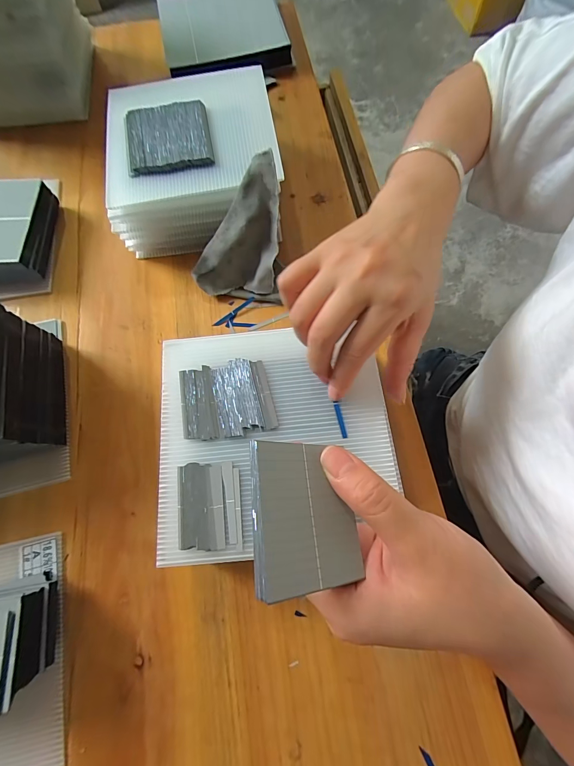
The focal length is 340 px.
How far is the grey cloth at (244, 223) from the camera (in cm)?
31.3
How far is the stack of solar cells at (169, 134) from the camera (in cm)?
32.1
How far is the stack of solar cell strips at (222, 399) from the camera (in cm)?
24.9
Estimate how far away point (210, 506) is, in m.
0.224
